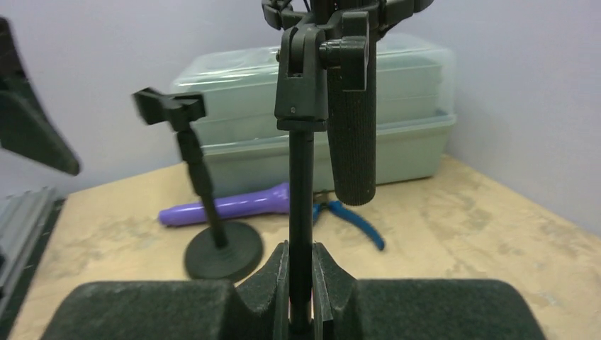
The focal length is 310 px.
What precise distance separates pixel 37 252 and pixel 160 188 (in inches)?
8.06

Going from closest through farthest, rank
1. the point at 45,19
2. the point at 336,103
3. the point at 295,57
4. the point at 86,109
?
1. the point at 295,57
2. the point at 336,103
3. the point at 45,19
4. the point at 86,109

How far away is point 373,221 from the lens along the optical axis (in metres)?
0.46

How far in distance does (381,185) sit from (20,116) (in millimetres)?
465

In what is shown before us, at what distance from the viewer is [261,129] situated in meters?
0.45

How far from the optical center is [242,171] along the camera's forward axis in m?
0.48

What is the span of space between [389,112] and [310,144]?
0.37m

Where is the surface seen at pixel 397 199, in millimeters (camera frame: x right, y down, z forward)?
(147, 41, 497)

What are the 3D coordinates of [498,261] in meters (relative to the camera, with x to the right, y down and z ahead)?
(0.239, 0.108, 0.378)

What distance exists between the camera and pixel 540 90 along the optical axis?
42.1 centimetres

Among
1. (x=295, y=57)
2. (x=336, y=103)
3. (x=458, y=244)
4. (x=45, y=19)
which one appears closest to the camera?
(x=295, y=57)

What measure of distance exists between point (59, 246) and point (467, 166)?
0.70 metres

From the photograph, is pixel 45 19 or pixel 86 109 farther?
pixel 86 109

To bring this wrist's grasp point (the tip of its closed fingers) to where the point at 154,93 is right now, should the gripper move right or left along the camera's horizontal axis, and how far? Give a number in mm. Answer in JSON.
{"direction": "left", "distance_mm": 151}

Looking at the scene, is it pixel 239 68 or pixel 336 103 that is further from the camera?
pixel 239 68

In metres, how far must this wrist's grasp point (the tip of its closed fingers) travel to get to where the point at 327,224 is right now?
0.32

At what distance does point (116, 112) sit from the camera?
603mm

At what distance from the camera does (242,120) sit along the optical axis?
0.45 metres

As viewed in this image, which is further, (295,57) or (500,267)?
(500,267)

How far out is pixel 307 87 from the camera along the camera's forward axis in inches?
4.25

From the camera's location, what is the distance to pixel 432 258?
391mm

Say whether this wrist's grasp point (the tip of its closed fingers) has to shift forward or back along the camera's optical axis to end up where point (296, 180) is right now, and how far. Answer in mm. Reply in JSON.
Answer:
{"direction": "back", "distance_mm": 23}

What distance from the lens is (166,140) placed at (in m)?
0.66

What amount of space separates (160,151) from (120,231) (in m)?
0.23

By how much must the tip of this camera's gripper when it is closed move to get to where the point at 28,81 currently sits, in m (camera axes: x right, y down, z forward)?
(-0.208, -0.106, 0.085)

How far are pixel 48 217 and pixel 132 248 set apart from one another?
22.9 centimetres

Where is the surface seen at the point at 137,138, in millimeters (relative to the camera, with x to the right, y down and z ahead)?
(-353, -74, 639)
